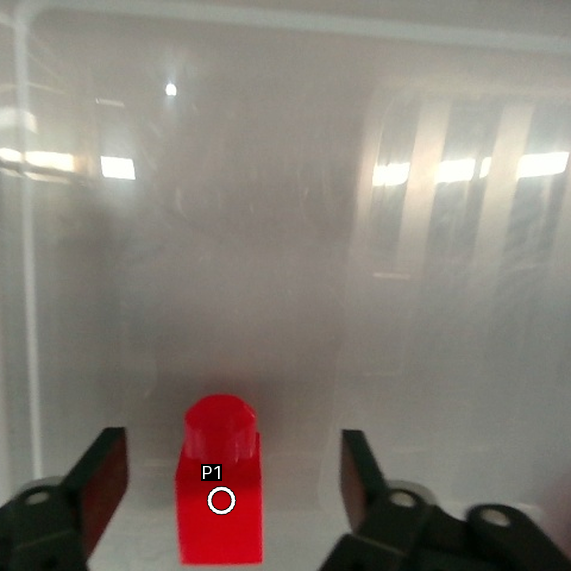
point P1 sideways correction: 3 mm left
